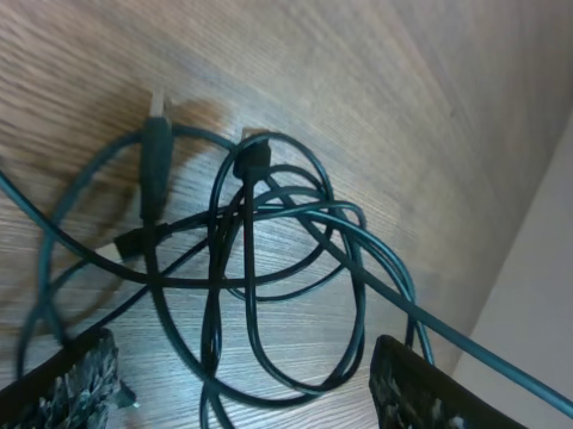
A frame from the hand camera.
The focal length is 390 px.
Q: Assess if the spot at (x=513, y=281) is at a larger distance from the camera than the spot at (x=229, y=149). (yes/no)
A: yes
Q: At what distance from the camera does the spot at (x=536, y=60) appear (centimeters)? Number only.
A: 50.5
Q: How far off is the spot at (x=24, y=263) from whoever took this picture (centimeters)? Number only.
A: 13.0
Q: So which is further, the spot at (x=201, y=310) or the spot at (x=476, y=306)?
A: spot at (x=476, y=306)
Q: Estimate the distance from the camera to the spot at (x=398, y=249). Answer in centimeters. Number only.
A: 38.2
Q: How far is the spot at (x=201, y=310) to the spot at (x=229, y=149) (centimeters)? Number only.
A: 8.9
